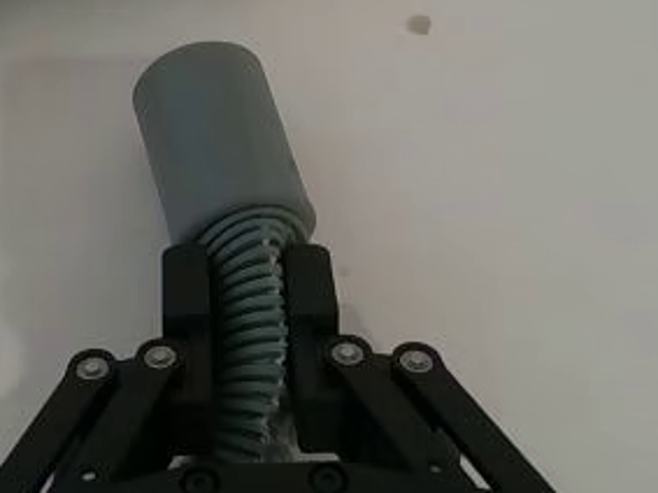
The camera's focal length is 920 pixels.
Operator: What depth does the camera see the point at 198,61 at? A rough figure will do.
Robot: about 18 cm
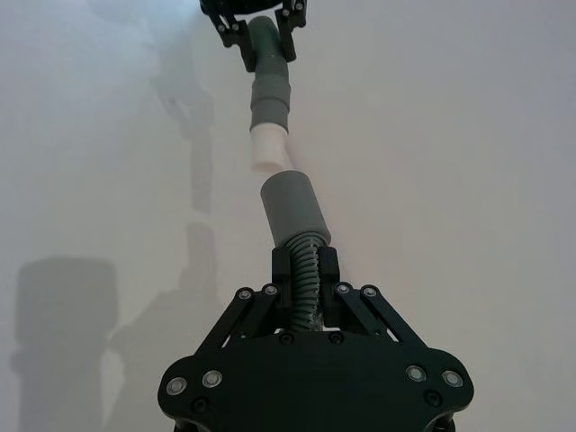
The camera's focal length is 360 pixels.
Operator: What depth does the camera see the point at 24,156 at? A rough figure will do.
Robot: about 25 cm
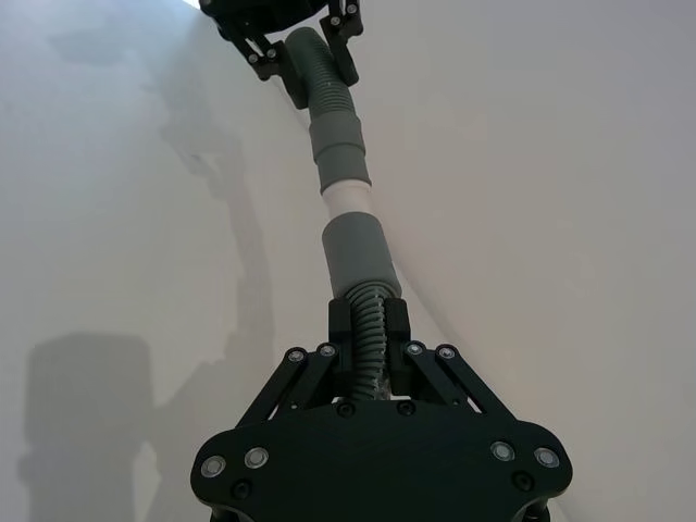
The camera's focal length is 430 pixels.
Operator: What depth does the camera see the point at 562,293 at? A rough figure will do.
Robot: about 45 cm
